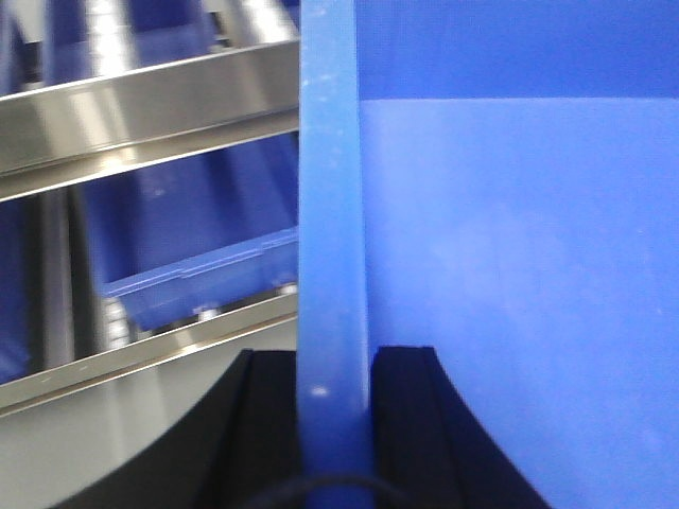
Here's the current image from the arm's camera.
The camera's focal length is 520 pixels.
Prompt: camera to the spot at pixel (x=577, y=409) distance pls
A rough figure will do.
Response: 25cm

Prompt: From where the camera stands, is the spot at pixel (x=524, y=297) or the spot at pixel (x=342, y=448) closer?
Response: the spot at pixel (x=342, y=448)

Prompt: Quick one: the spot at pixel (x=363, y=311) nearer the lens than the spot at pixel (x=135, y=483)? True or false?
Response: false

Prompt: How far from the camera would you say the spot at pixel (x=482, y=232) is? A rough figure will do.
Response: 29cm

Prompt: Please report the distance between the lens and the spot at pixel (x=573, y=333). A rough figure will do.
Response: 27cm

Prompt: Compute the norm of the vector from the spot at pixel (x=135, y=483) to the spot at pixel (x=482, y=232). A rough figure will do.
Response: 25cm

